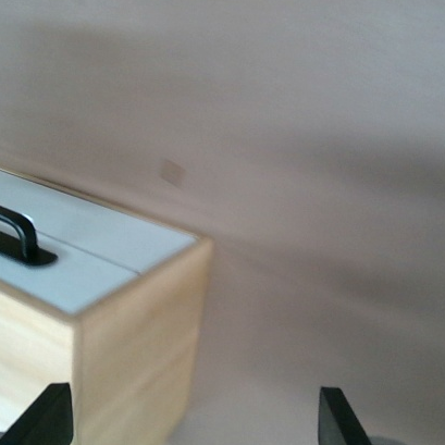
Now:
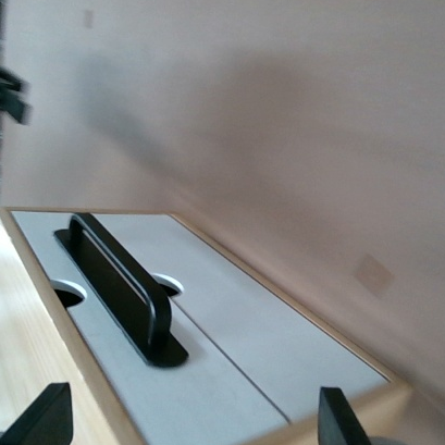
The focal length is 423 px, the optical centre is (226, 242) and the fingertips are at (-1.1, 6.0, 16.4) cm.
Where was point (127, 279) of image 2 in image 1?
out of view
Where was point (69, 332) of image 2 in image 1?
out of view
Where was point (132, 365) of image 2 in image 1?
[18, 271]
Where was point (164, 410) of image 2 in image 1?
[55, 287]
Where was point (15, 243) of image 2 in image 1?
out of view
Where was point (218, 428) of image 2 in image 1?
[95, 287]
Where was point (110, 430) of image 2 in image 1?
[24, 305]
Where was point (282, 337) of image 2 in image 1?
[120, 232]
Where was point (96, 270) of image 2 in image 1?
out of view
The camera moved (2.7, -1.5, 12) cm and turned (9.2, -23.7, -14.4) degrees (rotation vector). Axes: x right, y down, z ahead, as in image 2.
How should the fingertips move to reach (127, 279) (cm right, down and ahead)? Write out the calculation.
Match in image 1: out of view, so can't triangulate
Estimated depth ≈ 28.2 cm
Right of the camera = (x − centre x) × depth ÷ focal length = (127 − 226) × 28.2 ÷ 423 = -6.6 cm
Down from the camera = (y − centre y) × depth ÷ focal length = (279 − 242) × 28.2 ÷ 423 = 2.5 cm
From the fingertips = (right, down, depth) − fingertips = (-6.6, 2.5, 28.2) − (-1.1, 6.0, 16.4) = (-5.5, -3.5, 11.8) cm
Between the fingers? no
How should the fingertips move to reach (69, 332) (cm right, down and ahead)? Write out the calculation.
Match in image 1: out of view, so can't triangulate
Estimated depth ≈ 25.3 cm
Right of the camera = (x − centre x) × depth ÷ focal length = (69 − 226) × 25.3 ÷ 423 = -9.4 cm
Down from the camera = (y − centre y) × depth ÷ focal length = (332 − 242) × 25.3 ÷ 423 = 5.4 cm
From the fingertips = (right, down, depth) − fingertips = (-9.4, 5.4, 25.3) − (-1.1, 6.0, 16.4) = (-8.3, -0.6, 8.9) cm
Between the fingers? no
